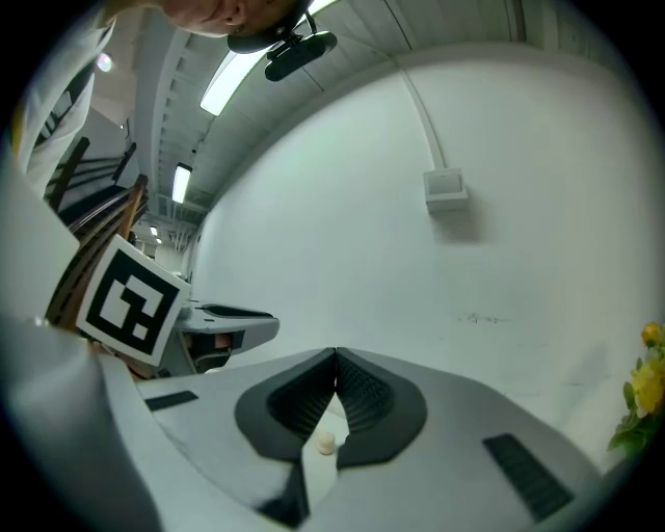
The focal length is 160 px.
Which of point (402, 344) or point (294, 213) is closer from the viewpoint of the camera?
point (402, 344)

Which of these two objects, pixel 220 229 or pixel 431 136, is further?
pixel 220 229

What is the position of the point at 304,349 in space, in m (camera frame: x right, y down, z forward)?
(-0.090, 0.247, 0.436)

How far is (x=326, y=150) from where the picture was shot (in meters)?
0.547

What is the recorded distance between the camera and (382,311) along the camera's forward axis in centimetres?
33.2

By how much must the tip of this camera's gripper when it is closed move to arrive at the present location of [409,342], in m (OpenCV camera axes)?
(0.161, 0.101, 0.181)

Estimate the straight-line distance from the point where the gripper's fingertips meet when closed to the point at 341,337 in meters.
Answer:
0.299

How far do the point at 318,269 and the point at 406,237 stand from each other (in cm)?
25.6

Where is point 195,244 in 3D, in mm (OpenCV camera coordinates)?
(-2360, -389, 2131)

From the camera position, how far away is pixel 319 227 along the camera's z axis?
1.591 feet

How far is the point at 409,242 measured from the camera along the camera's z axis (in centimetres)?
32.3

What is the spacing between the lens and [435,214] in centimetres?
29.7

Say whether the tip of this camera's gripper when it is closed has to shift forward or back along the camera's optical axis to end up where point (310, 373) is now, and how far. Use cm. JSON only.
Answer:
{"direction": "back", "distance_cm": 2.9}

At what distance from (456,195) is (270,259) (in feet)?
2.065

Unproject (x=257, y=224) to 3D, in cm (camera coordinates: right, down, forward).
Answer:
(-40.5, -22.2, 75.1)

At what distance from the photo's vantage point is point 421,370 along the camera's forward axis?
0.229ft

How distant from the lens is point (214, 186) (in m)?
1.860

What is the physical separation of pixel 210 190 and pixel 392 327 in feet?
9.723

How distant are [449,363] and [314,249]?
446 millimetres

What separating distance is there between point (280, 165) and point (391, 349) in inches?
38.13

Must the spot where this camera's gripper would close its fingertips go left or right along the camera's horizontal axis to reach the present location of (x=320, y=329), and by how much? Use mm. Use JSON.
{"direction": "left", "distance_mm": 33}

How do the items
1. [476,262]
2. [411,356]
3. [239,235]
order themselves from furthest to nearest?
[239,235], [411,356], [476,262]

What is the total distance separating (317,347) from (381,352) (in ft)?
0.609

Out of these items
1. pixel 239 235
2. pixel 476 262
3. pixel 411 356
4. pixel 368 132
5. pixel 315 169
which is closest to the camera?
pixel 476 262

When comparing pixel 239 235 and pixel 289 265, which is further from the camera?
pixel 239 235

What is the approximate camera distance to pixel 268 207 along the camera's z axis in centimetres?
71.5

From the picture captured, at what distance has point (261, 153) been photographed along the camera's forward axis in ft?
3.385
